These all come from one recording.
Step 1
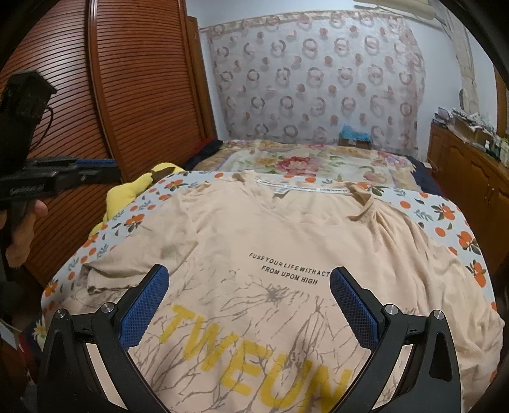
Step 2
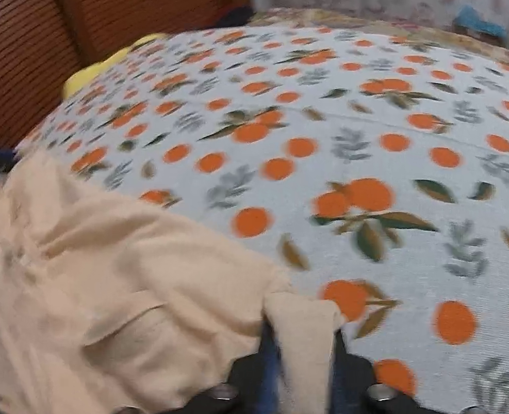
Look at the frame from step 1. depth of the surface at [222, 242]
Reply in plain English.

The surface at [222, 242] lies at roughly 249 mm from the camera.

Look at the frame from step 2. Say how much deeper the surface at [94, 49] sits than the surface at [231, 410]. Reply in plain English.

Subtracting the depth of the surface at [231, 410] from that of the surface at [94, 49] gives 794 mm.

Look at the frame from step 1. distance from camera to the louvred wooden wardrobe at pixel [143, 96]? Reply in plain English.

The louvred wooden wardrobe at pixel [143, 96] lies at roughly 785 mm from the camera.

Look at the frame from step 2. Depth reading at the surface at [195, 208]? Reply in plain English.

The camera is separated from the surface at [195, 208] by 190 mm.

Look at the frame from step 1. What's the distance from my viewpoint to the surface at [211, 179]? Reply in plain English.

The depth of the surface at [211, 179] is 416 mm.

